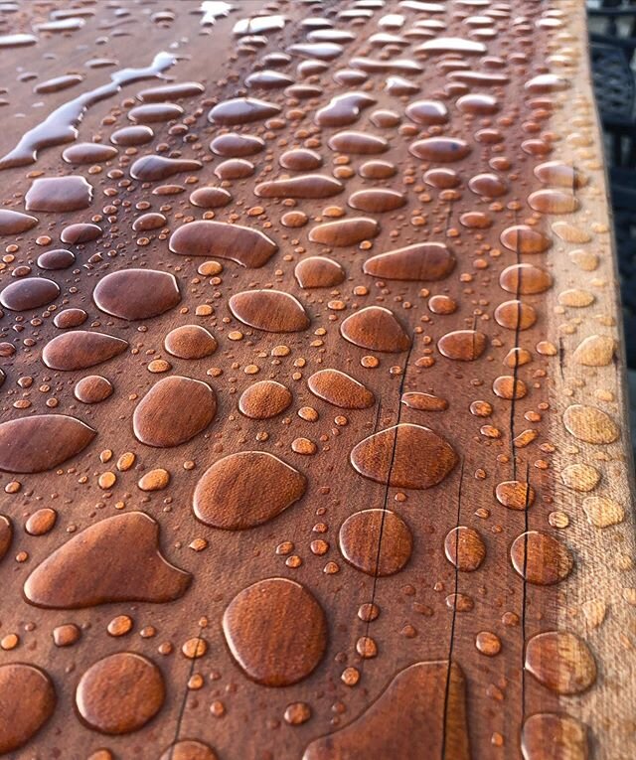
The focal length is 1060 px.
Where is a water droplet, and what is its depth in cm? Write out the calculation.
Location: (107, 567)
Opposite edges: (26, 581), (189, 573)
Apparent size = √((189 − 26)² + (581 − 573)²) = 163 px
Physical size ≈ 1.9 cm
Distance from the camera = focal length × physical size / apparent size = 1060 × 1.9 / 163 = 12.4 cm
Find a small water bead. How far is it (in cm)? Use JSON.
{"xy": [560, 662], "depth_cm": 11.7}
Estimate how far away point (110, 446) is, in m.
0.138
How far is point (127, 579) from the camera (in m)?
0.123
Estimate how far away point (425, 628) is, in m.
0.120
